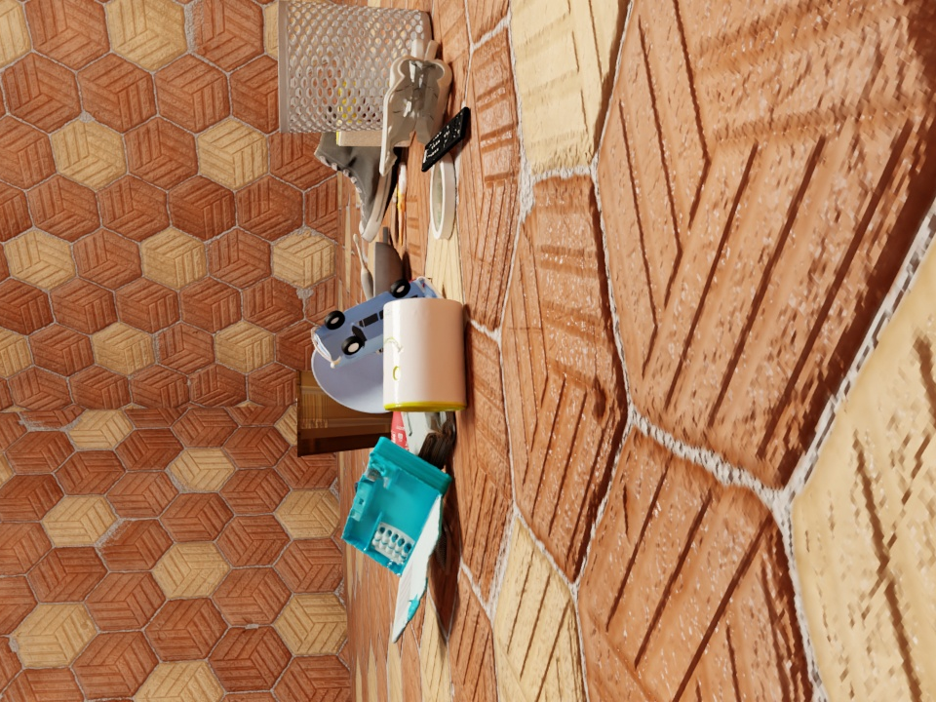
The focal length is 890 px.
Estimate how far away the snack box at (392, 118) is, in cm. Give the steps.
Opposite edges: (408, 74), (341, 146)
Actual span across the line of sight ≈ 13.5 cm
Span in pixels = √((408 − 341)² + (146 − 74)²) = 98 px
Depth = focal length × actual span ÷ span in pixels = 890 × 13.5 ÷ 98 = 122.6 cm
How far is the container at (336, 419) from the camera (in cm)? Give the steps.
Opposite edges: (296, 415), (392, 415)
Actual span across the line of sight ≈ 14.4 cm
Span in pixels = 392 − 296 = 96 px
Depth = focal length × actual span ÷ span in pixels = 890 × 14.4 ÷ 96 = 133.5 cm
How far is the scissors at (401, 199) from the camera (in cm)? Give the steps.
Opposite edges: (401, 162), (400, 246)
Actual span across the line of sight ≈ 12.6 cm
Span in pixels = √((401 − 400)² + (246 − 162)²) = 84 px
Depth = focal length × actual span ÷ span in pixels = 890 × 12.6 ÷ 84 = 133.5 cm
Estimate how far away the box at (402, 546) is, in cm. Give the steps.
Opposite edges: (434, 466), (391, 641)
Actual span across the line of sight ≈ 20.9 cm
Span in pixels = √((434 − 391)² + (641 − 466)²) = 180 px
Depth = focal length × actual span ÷ span in pixels = 890 × 20.9 ÷ 180 = 103.3 cm
